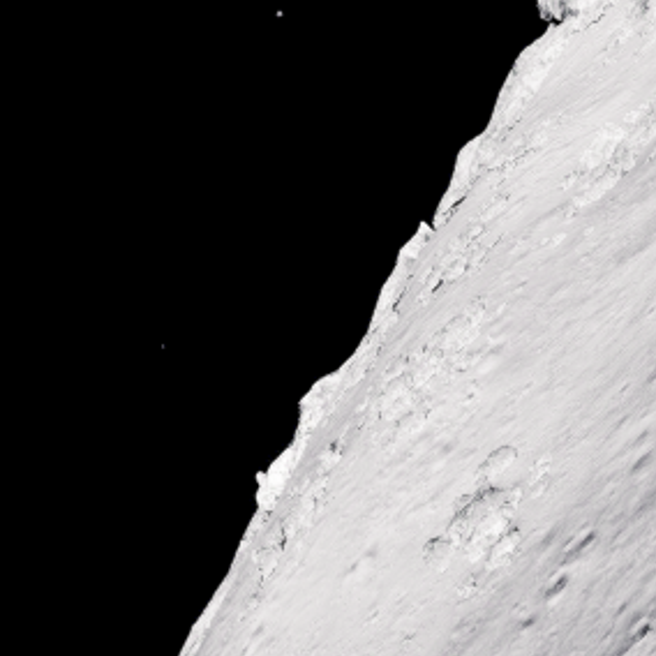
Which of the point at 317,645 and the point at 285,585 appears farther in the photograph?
the point at 285,585

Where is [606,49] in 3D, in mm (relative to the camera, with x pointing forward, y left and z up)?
(49291, -19366, 19118)

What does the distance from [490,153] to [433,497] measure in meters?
40.5

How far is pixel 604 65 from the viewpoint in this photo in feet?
156

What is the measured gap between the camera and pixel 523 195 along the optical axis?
135 ft

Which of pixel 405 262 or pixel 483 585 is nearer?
pixel 483 585

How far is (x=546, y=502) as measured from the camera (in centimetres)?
1883

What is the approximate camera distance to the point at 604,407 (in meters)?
19.4

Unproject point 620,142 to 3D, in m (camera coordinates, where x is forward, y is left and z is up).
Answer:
(33.90, -14.04, 8.84)

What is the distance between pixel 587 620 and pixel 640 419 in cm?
551

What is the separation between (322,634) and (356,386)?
1913cm

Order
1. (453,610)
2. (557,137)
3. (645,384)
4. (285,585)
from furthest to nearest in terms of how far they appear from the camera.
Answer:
(557,137) > (285,585) > (453,610) > (645,384)

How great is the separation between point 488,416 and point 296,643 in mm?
11381

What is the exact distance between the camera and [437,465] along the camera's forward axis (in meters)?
26.8

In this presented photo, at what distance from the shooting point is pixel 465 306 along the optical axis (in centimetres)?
3485

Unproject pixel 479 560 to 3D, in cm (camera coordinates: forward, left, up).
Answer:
(2004, -432, -647)

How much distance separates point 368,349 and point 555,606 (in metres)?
33.4

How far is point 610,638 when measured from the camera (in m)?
12.5

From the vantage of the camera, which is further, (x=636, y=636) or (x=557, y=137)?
(x=557, y=137)

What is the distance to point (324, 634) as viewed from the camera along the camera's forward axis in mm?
26187

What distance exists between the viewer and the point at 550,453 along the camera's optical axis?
2039 cm

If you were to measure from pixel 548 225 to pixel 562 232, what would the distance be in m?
2.23

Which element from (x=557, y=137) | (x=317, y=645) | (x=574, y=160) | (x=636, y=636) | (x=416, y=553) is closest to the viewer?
(x=636, y=636)
